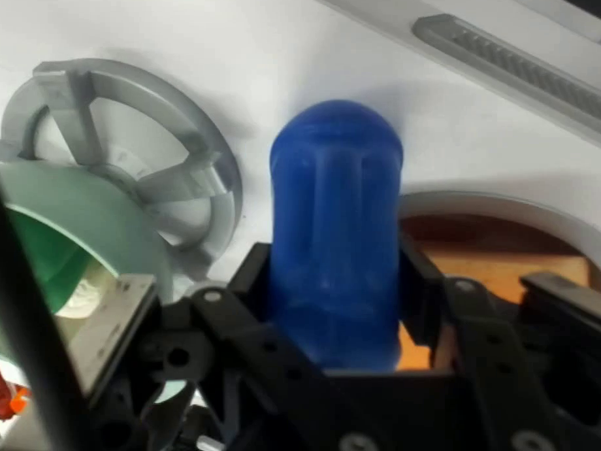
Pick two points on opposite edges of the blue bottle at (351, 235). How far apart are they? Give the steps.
True size ≈ 3.6 cm
Opposite edges: (272, 234), (398, 237)
Size in the image = √((398 − 272)² + (237 − 234)²) = 126 px
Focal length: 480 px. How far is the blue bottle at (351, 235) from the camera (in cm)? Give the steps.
Distance from the camera = focal length × true size / size in the image = 480 × 3.6 / 126 = 13.7 cm
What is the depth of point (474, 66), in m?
0.186
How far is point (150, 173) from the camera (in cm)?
23.2
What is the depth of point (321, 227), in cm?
13.4
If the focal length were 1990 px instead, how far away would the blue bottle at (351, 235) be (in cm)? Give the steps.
Distance from the camera = focal length × true size / size in the image = 1990 × 3.6 / 126 = 56.9 cm
